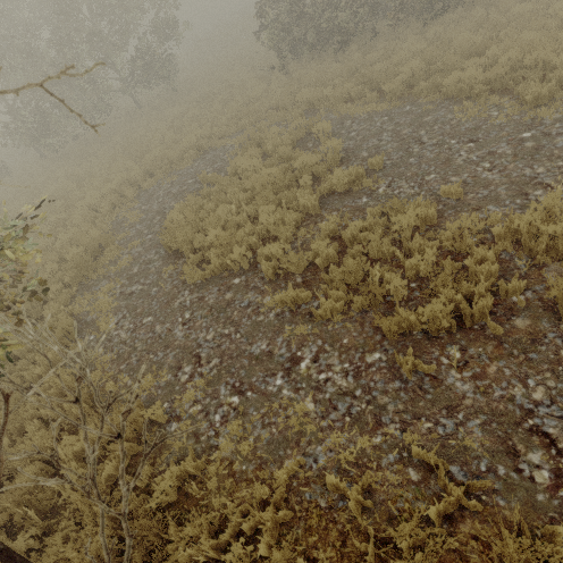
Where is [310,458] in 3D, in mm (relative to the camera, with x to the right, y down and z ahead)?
(354, 2269, 4580)

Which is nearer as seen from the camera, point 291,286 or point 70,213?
point 291,286

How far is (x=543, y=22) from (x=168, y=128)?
48.7 ft

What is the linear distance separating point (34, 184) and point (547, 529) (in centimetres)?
2502

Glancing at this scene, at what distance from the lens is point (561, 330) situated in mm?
4925

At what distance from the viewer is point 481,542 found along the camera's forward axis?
11.6ft

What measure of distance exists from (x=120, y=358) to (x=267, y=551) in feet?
16.0

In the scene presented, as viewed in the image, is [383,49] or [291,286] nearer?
[291,286]

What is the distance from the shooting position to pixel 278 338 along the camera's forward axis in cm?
627

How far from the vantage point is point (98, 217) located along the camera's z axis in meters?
13.7

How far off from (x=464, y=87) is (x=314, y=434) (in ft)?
35.2

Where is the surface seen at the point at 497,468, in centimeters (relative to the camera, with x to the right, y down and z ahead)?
(228, 200, 396)

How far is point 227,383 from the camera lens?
5.88 meters

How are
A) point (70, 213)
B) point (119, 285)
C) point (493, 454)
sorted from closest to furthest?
point (493, 454) → point (119, 285) → point (70, 213)

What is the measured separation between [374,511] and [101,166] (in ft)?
65.4

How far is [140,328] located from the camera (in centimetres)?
772

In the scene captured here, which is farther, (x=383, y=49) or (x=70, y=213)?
(x=383, y=49)

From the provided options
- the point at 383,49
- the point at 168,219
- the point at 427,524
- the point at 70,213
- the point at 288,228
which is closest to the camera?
the point at 427,524

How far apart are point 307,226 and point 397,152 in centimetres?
338

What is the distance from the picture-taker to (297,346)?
19.7 ft

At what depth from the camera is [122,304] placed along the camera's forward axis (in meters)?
8.67

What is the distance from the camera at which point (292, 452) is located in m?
4.70

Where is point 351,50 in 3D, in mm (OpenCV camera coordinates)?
(3126, -10624, 17711)
